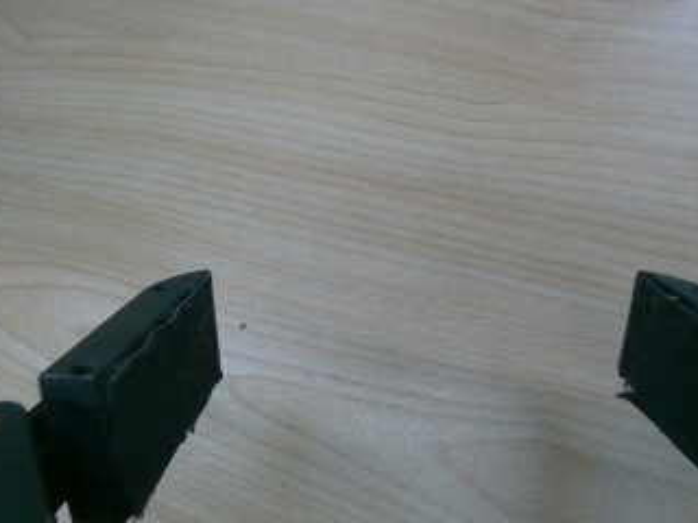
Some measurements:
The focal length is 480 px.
Between the surface at column 81, row 168 and the surface at column 22, row 297, the greater distance from the camera belongs to the surface at column 81, row 168.
The surface at column 332, row 397 is at a depth of 12.4 centimetres.
Along the camera's viewing axis, the surface at column 631, row 83 is 17.6 centimetres out.
The surface at column 110, row 55 is farther from the camera than the surface at column 169, row 131 by 3.1 centimetres.
The real-world distance between the surface at column 169, row 131 and the surface at column 110, row 55 is approximately 6.4 centimetres.
The actual distance between the surface at column 332, row 397 and the surface at column 62, row 327 is close to 8.4 centimetres.
